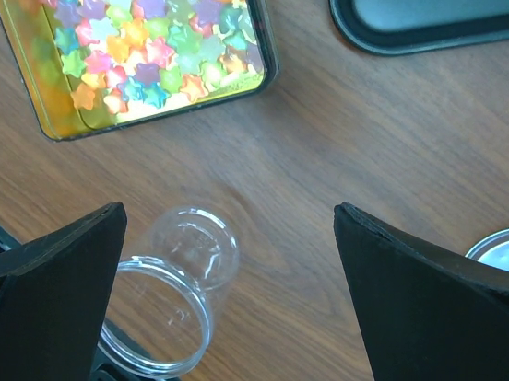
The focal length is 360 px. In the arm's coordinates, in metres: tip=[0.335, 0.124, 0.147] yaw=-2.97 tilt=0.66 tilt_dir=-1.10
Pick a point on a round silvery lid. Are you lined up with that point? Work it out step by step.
Round silvery lid: at (497, 251)
Spot straight below the gripper: (269, 146)
Gap right in the image ≈ 0.164 m
Gap up in the image ≈ -0.066 m
Image right, in the arm's axes = (cos(yaw), sin(yaw)) = (cos(-2.97), sin(-2.97)) = (-0.985, -0.171)
Image up, in the arm's axes = (-sin(yaw), cos(yaw)) = (0.171, -0.985)
Move = gap right × image right + gap up × image up = 0.164 × (-0.985, -0.171) + (-0.066) × (0.171, -0.985) = (-0.173, 0.037) m
Target = tip + move = (0.335, 0.124) + (-0.173, 0.037) = (0.162, 0.161) m
Length of the move = √((-0.173)² + 0.037²) = 0.177 m
Lined up (within 0.02 m)? 0.177 ≥ 0.02, so no
